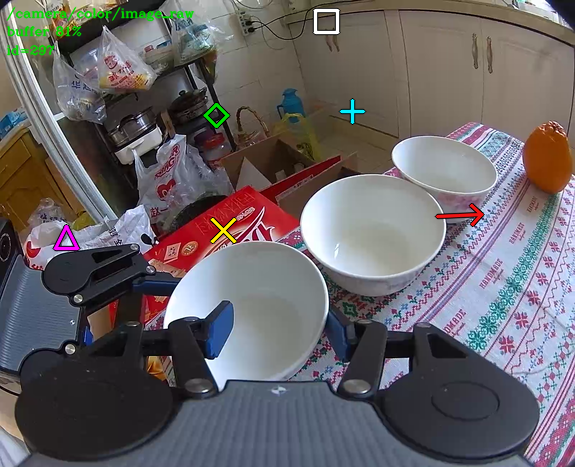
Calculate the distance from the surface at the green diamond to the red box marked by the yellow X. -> 36.3 inches
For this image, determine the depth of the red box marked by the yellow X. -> 21.2 inches
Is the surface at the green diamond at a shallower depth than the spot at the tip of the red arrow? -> No
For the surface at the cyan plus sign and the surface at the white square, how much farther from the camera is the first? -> 14.0 inches
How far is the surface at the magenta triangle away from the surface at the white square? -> 61.4 inches
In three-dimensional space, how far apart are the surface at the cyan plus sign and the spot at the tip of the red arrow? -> 55.6 inches
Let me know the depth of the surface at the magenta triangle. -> 27.1 inches
